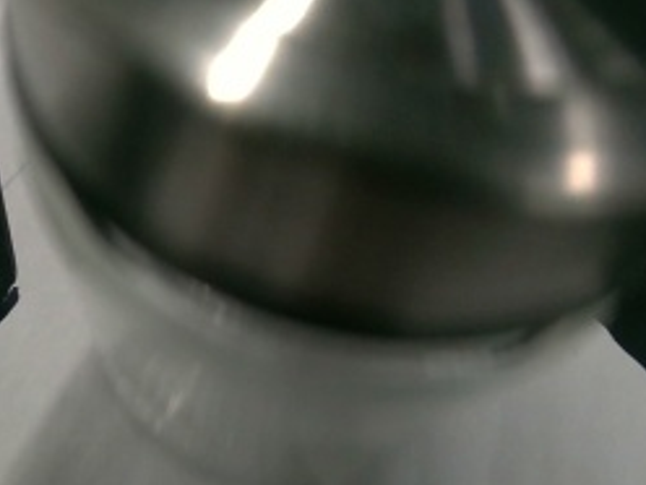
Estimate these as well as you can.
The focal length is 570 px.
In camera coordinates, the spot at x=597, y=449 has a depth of 13.9 centimetres.
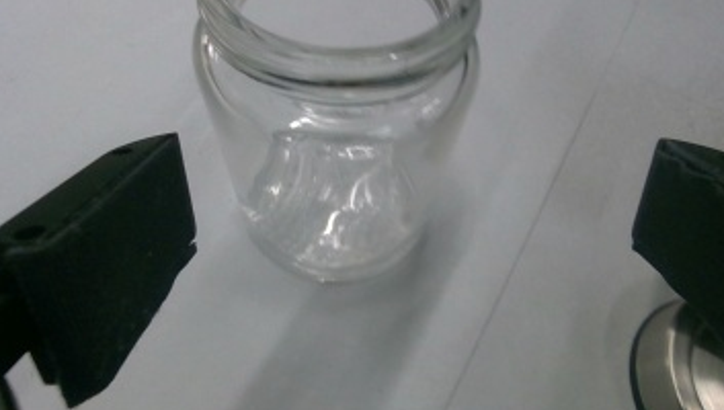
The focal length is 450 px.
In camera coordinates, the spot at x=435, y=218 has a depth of 18.3 centimetres.
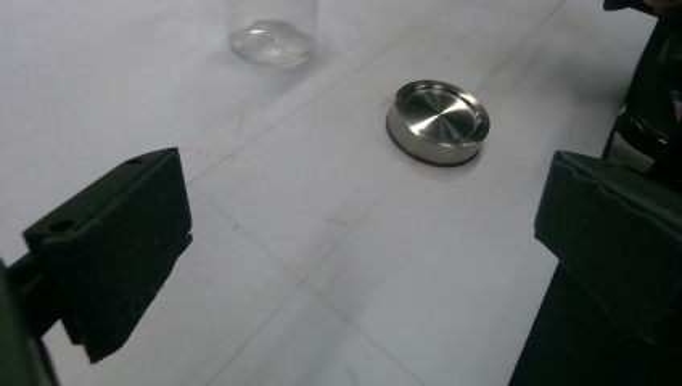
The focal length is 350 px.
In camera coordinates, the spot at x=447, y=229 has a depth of 21.5 centimetres.
